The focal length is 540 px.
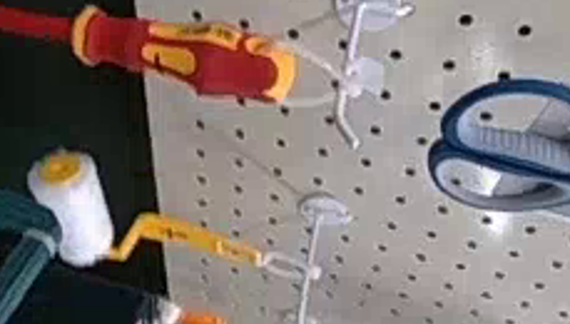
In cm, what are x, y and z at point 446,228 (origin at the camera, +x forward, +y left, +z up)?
(38.8, -11.3, -4.6)

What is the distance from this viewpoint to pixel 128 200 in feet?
1.574

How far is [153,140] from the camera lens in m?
0.394

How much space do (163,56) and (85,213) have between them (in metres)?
0.175

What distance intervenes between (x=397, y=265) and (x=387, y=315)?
0.078m

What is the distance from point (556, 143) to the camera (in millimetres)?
209

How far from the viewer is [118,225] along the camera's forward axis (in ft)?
1.687

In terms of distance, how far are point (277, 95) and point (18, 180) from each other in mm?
369

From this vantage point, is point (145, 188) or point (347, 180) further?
point (145, 188)

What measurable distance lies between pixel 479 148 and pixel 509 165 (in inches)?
0.53

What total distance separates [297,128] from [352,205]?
0.258 ft

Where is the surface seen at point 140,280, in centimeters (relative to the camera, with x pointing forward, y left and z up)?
(56.6, 15.1, -12.3)

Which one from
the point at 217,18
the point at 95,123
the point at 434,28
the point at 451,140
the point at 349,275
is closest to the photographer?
the point at 451,140

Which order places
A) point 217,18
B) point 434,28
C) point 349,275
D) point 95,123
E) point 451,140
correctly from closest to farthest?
1. point 451,140
2. point 434,28
3. point 217,18
4. point 95,123
5. point 349,275

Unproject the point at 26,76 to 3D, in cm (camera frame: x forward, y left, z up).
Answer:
(38.7, 19.2, 6.4)

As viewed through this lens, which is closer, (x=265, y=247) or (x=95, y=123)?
(x=95, y=123)

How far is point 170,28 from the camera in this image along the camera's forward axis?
0.750ft

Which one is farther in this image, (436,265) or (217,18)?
(436,265)

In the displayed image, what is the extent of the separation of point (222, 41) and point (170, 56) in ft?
0.080

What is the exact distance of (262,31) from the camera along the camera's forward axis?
305 mm

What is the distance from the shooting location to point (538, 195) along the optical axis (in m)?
0.230

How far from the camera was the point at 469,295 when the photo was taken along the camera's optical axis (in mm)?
438

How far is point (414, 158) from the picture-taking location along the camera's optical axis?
0.348 meters
